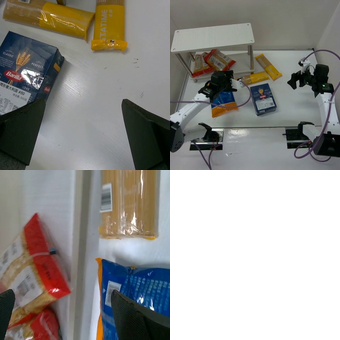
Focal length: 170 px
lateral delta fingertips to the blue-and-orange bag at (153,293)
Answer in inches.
That's 4.6 in to the right.

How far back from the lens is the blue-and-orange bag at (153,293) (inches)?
The blue-and-orange bag at (153,293) sits about 8.6 in away.

